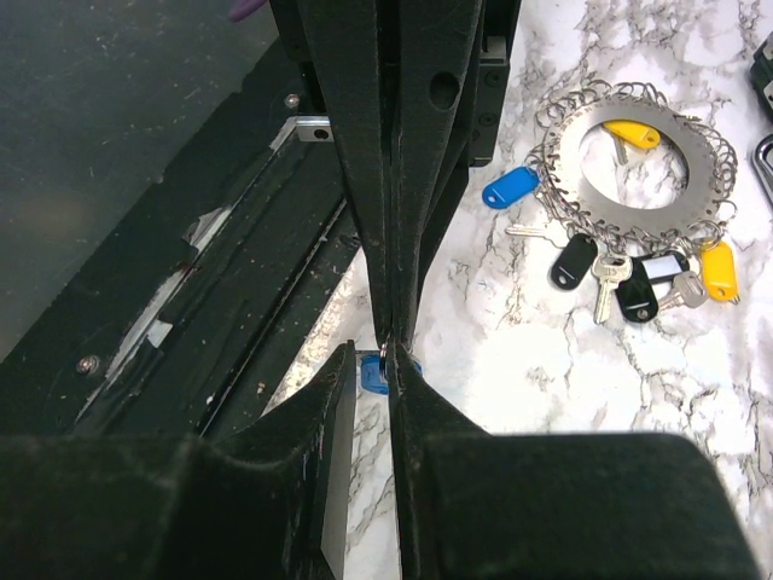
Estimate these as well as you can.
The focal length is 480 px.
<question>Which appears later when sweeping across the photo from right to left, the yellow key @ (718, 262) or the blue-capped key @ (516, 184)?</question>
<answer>the blue-capped key</answer>
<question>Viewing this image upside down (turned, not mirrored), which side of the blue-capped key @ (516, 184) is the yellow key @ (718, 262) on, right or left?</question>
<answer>left</answer>
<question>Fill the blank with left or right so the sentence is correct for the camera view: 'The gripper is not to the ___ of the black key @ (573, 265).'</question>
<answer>right</answer>
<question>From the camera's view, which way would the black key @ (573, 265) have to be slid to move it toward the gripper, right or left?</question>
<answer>left</answer>
